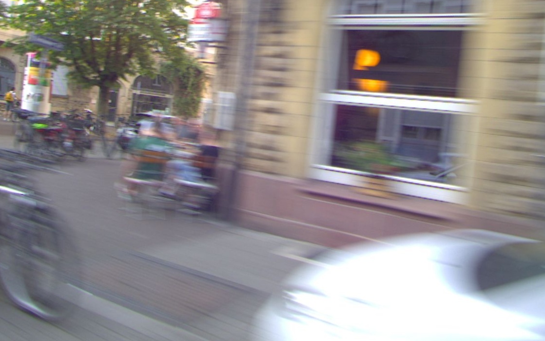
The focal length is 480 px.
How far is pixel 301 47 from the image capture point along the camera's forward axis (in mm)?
5987

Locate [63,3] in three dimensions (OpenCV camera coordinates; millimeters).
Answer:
(-9175, -7036, 20728)

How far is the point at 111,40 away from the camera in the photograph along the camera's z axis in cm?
2313

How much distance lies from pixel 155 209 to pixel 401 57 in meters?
6.40

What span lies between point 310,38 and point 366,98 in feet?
3.31

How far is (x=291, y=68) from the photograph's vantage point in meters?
6.05

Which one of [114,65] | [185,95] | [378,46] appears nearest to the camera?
[378,46]

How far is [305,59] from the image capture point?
5.96 meters

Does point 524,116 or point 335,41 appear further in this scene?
point 335,41

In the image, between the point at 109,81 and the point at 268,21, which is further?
the point at 109,81

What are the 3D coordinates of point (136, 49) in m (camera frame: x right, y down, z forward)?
(-6.09, -5.20, 21.24)

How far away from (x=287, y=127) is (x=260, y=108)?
0.47 m

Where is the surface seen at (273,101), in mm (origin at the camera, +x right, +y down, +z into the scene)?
(11, -859, 6226)

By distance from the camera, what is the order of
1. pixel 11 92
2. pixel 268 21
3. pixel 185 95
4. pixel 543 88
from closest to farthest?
pixel 543 88 < pixel 268 21 < pixel 11 92 < pixel 185 95

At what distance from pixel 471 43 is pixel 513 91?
1.11m

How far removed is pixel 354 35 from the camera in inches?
253

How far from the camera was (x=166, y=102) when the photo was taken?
35638 millimetres

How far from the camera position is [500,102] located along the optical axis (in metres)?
4.89

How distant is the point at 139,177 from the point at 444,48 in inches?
292

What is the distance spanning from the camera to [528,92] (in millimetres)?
4744

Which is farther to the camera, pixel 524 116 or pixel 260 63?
pixel 260 63

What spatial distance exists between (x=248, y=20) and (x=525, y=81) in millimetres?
3611

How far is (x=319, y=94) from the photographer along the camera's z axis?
6.07 m
